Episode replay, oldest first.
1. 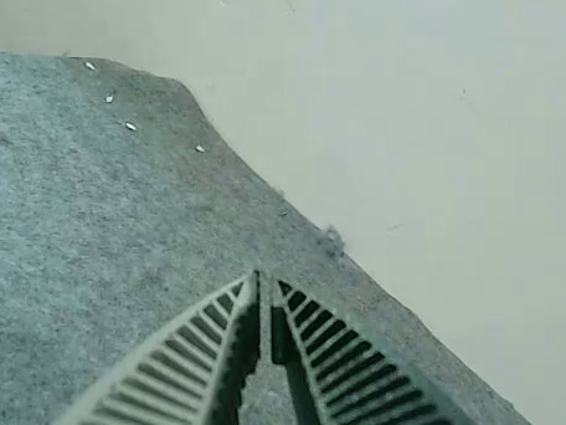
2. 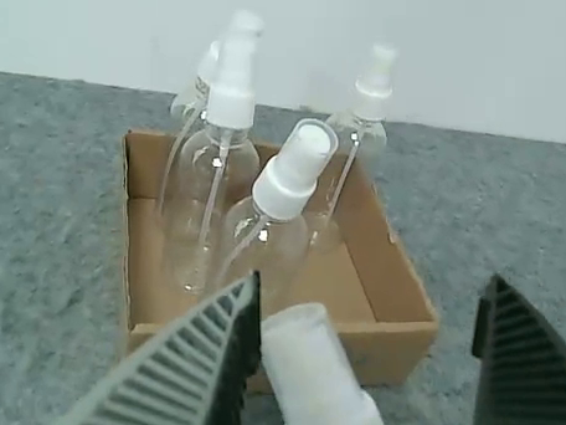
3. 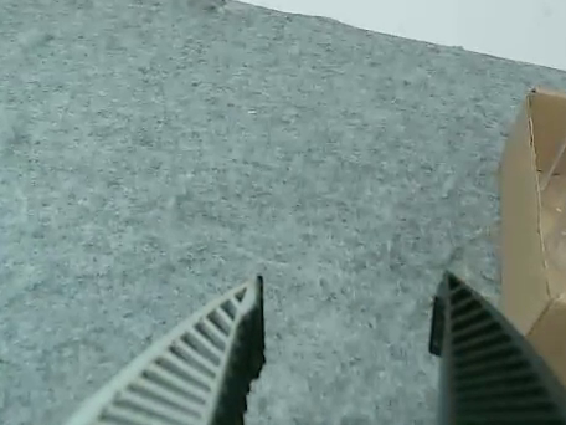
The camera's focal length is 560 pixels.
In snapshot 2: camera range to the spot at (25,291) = 296 mm
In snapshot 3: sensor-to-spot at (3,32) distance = 384 mm
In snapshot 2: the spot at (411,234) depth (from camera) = 423 mm
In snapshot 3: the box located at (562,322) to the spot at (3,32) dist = 376 mm
